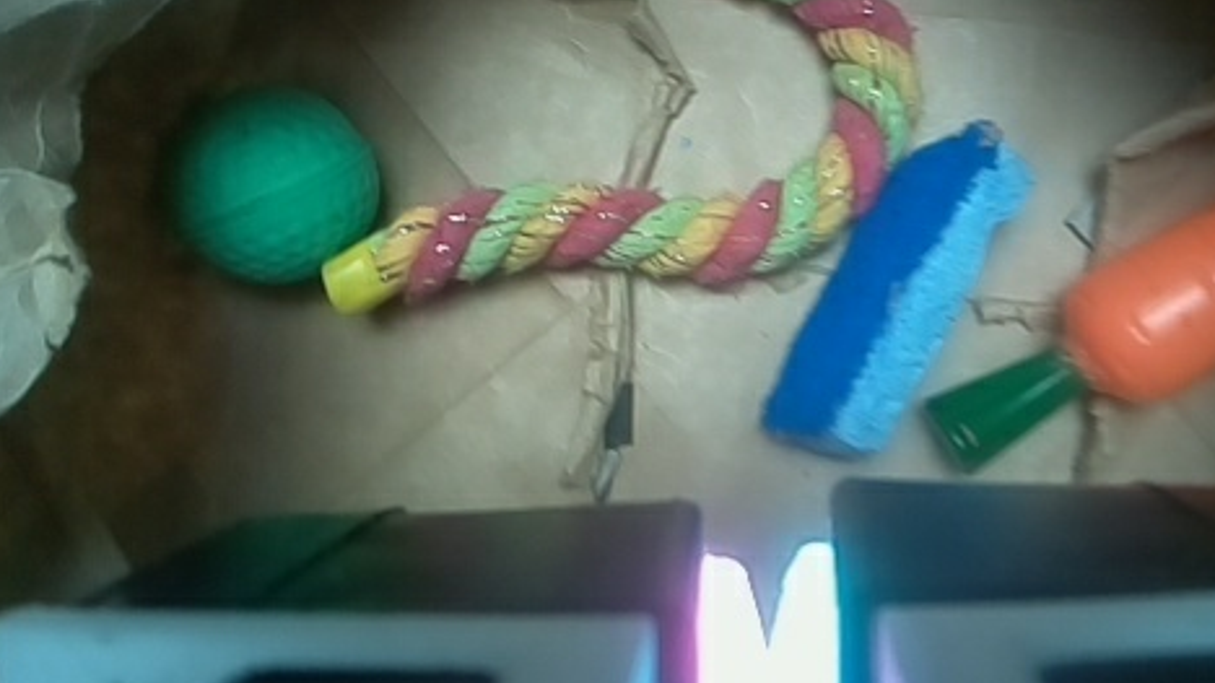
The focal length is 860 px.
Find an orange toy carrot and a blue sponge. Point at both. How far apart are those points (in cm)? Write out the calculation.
Orange toy carrot: at (1159, 315), depth ≈ 16.6 cm
Blue sponge: at (876, 328), depth ≈ 16.9 cm
Gap in the image plane ≈ 5.6 cm
Depth gap = 16.9 - 16.6 = 0.3 cm
Total distance = sqrt(gap in the image plane^2 + depth gap^2) = sqrt(5.6^2 + 0.3^2) = 5.6 cm
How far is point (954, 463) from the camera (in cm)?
18.6
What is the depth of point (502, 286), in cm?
19.2
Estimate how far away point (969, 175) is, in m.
0.168
